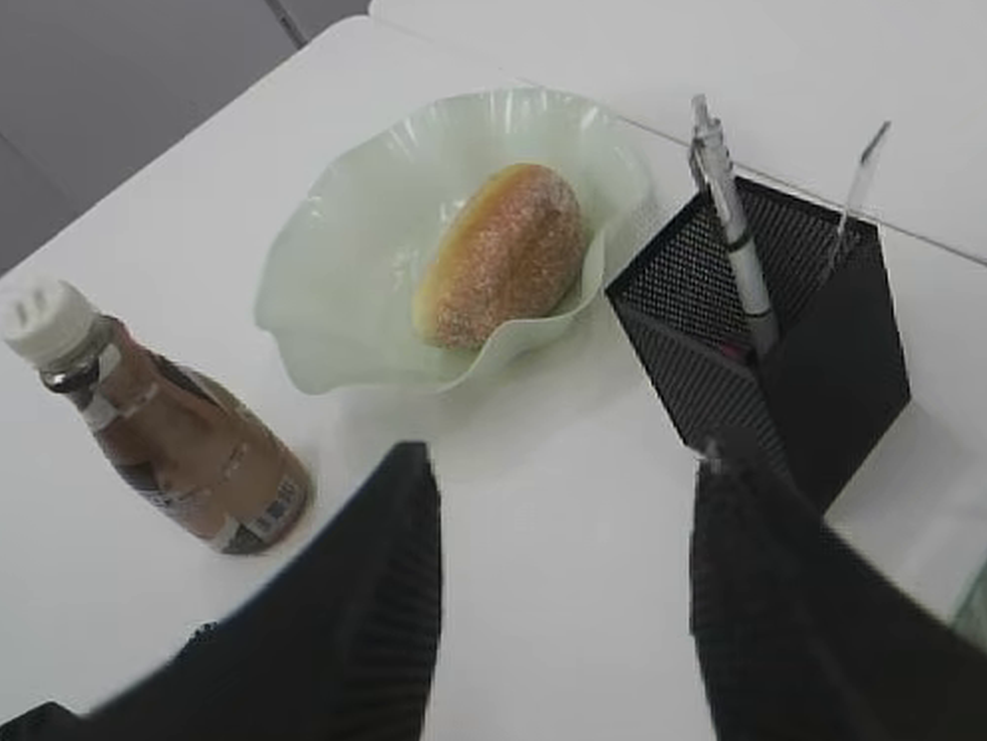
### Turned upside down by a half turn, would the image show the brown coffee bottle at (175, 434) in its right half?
yes

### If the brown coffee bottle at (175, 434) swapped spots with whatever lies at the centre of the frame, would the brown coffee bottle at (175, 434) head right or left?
right

